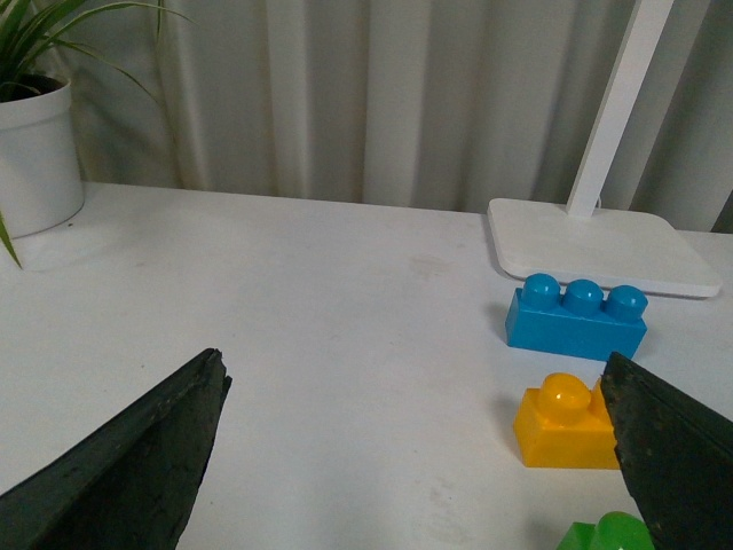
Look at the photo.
Depth of the white plant pot at (37, 155) from the viewer?
[A] 0.26 metres
[B] 0.84 metres
[C] 0.46 metres
[D] 1.52 metres

[C]

Need depth of the point at (281, 509) from the camera.
[A] 0.15 metres
[B] 0.26 metres

[B]

Range to the point at (690, 462)?
[A] 0.05 metres
[B] 0.08 metres

[B]

I need to know which is nearer the camera, the point at (219, 362) or the point at (731, 242).
[A] the point at (731, 242)
[B] the point at (219, 362)

[B]

the camera and the point at (676, 442) less than 0.11 metres apart?
[A] Yes
[B] No

[A]

I'm wondering how far the white plant pot at (37, 155) is from the point at (343, 448).
[A] 0.25 metres
[B] 0.43 metres

[B]

i need the depth for the point at (708, 393)
[A] 0.35 metres
[B] 0.18 metres

[A]

